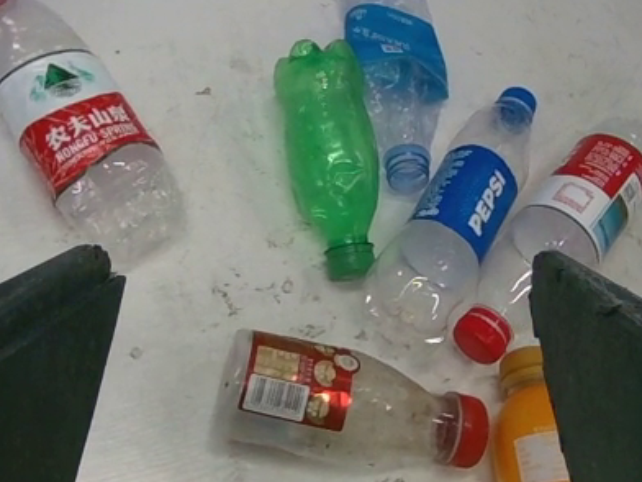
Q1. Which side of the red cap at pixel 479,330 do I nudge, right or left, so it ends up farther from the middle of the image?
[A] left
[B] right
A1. [A] left

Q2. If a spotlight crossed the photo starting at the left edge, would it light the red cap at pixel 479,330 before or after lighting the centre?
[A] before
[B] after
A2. [B] after

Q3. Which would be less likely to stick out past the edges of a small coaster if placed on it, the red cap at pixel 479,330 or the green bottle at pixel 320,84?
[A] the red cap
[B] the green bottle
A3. [A] the red cap

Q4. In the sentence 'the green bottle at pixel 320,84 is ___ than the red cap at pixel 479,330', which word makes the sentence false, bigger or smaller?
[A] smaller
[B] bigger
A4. [A] smaller

